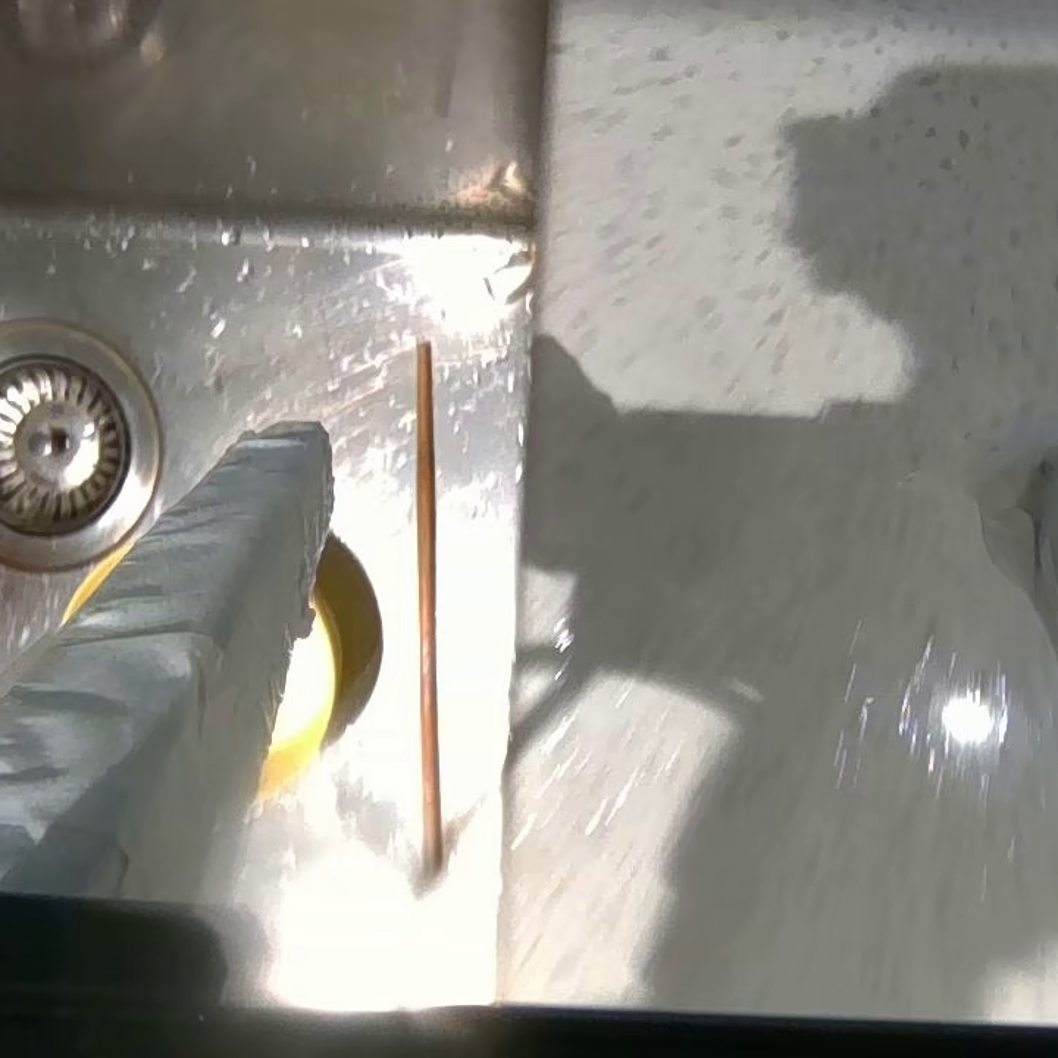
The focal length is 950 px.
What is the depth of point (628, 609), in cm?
21.8
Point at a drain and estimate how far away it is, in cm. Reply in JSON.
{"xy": [40, 428], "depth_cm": 46.0}
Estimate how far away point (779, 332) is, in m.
0.216
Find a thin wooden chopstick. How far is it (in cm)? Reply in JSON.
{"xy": [426, 398], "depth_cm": 43.6}
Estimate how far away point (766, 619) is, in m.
0.216
